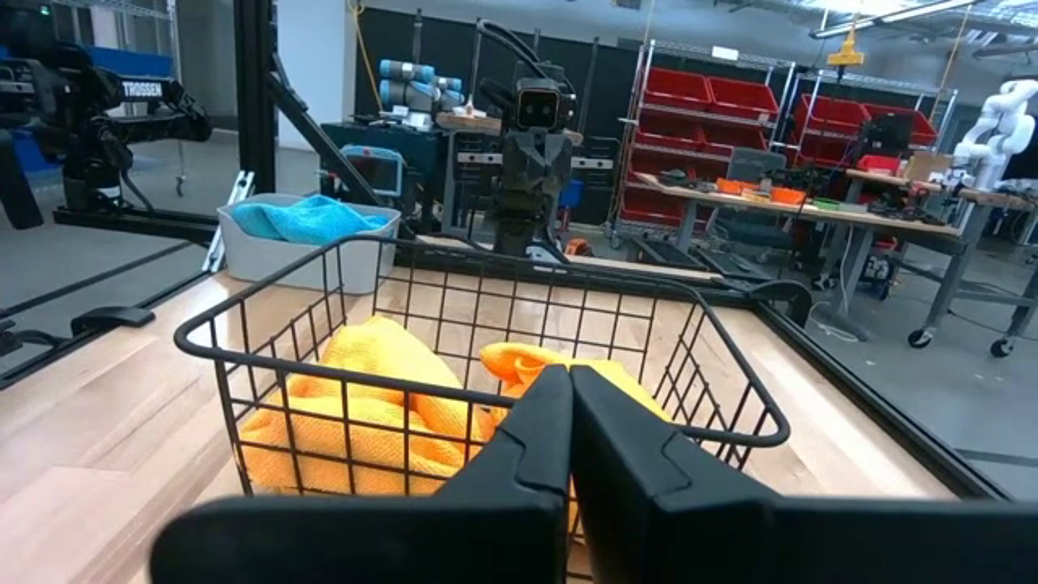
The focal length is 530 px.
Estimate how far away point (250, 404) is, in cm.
25.4
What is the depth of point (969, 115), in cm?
394.8
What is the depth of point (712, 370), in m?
0.56
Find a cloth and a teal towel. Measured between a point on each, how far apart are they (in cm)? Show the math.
Cloth: at (373, 347), depth ~ 31.3 cm
Teal towel: at (315, 221), depth ~ 59.4 cm
Gap in the image plane ~ 18.5 cm
Depth gap = 59.4 - 31.3 = 28.1 cm
Total distance = sqrt(gap in the image plane**2 + depth gap**2) = sqrt(18.5**2 + 28.1**2) = 33.6 cm
